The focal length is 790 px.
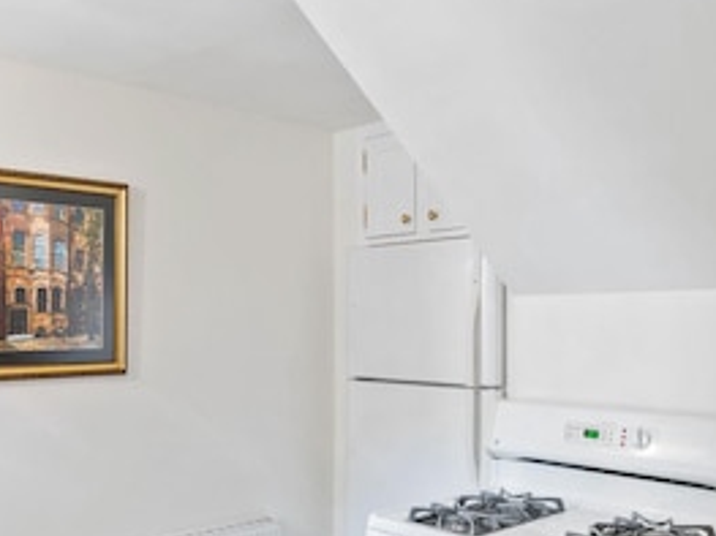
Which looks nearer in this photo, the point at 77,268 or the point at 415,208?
the point at 77,268

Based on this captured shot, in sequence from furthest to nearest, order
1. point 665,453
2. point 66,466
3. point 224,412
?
1. point 224,412
2. point 66,466
3. point 665,453

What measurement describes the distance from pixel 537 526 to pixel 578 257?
0.81m

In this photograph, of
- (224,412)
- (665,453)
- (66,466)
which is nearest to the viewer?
(665,453)

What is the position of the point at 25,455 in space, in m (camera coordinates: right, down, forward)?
(-1.15, 0.65, 2.57)

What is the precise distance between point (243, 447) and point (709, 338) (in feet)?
5.95

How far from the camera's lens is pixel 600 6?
176cm

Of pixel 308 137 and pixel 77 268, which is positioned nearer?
pixel 77 268

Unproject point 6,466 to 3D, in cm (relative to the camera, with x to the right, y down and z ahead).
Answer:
(-119, 68, 252)

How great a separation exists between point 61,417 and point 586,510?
176 centimetres

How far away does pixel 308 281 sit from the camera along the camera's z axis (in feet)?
11.6

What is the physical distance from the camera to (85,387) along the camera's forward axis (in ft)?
9.01

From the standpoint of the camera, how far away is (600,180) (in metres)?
2.17

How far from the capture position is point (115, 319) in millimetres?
2824

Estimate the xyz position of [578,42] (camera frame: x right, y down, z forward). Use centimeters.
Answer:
(48, -49, 185)

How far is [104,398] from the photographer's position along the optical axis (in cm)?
280

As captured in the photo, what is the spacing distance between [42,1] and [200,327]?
1385mm

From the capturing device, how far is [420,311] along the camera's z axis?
3174 millimetres

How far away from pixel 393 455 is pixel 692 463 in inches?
51.6

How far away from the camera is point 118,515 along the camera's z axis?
2.81 meters

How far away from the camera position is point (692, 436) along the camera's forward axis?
2.21 metres

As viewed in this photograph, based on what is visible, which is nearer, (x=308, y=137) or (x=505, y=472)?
(x=505, y=472)

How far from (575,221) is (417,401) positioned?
3.69ft
